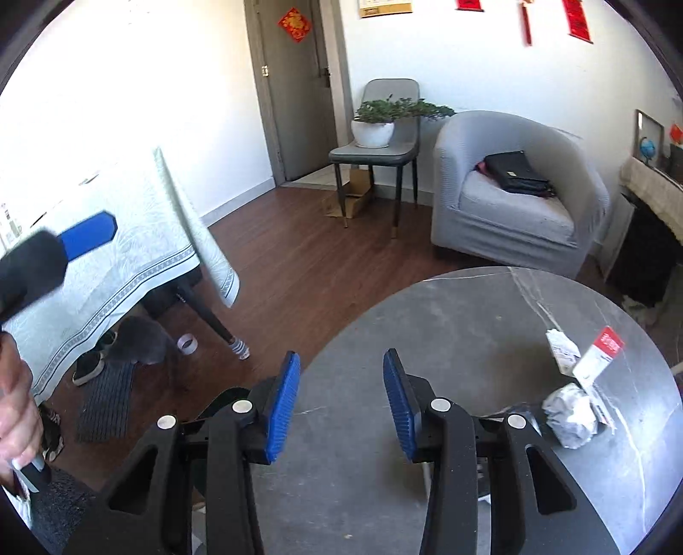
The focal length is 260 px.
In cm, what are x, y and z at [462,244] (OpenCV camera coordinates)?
(48.9, -17.4, 96.7)

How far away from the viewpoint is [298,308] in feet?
3.330

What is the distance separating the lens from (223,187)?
5.932ft

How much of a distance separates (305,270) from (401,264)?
434 mm

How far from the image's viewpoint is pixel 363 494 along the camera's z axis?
0.433 feet

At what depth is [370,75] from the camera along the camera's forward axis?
119.6 centimetres

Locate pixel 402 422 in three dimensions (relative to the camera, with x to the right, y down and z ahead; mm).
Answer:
(21, 45, 78)

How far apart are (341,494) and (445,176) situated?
3.082 feet

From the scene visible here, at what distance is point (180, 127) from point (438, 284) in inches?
75.97

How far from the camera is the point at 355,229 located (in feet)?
4.697

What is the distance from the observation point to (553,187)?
0.791m

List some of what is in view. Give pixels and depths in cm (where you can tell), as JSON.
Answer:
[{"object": "crumpled whitish paper wad", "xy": [570, 416]}, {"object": "round grey stone-look worktop", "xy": [448, 342], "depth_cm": 21.7}, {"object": "small crinkly wrapper", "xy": [564, 348]}]

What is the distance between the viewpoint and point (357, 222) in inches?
58.86

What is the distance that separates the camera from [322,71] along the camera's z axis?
1.954m

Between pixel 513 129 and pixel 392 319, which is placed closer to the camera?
pixel 392 319

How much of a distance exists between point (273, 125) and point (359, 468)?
237.9cm

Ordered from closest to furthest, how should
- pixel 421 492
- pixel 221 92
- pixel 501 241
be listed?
pixel 421 492 < pixel 501 241 < pixel 221 92

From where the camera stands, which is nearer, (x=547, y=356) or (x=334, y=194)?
(x=547, y=356)
